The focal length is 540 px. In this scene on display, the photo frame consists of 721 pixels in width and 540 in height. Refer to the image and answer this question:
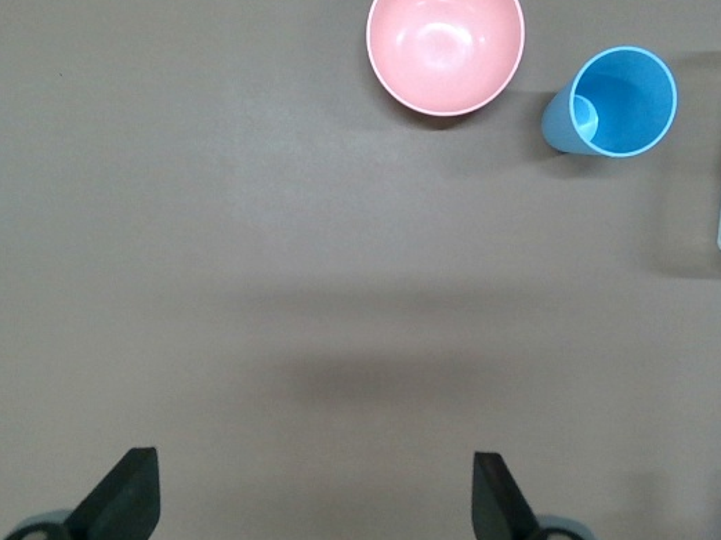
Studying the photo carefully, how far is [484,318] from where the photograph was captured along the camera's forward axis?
53.4 cm

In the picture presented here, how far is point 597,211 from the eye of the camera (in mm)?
521

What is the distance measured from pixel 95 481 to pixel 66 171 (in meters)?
0.32

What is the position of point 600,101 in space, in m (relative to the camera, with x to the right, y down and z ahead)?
(0.222, -0.156, 0.493)

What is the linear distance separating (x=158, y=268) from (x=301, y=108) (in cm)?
21.1

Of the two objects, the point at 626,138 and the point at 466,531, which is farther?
the point at 466,531

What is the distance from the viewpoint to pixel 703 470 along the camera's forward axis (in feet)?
1.82

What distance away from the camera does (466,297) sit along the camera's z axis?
53.1cm

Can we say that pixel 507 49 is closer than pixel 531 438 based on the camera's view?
Yes

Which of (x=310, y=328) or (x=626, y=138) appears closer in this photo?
(x=626, y=138)

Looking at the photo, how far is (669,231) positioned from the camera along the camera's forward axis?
1.716 feet

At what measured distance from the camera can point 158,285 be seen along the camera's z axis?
0.53 metres

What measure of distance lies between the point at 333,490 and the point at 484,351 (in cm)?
21.4

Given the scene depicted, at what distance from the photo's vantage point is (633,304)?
532mm

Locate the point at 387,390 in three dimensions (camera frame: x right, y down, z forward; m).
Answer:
(0.027, 0.122, 0.543)

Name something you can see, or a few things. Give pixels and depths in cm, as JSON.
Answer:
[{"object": "pink bowl", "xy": [445, 32], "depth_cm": 48.6}]

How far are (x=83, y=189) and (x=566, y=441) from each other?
0.55 m

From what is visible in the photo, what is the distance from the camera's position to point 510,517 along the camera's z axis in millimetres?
116
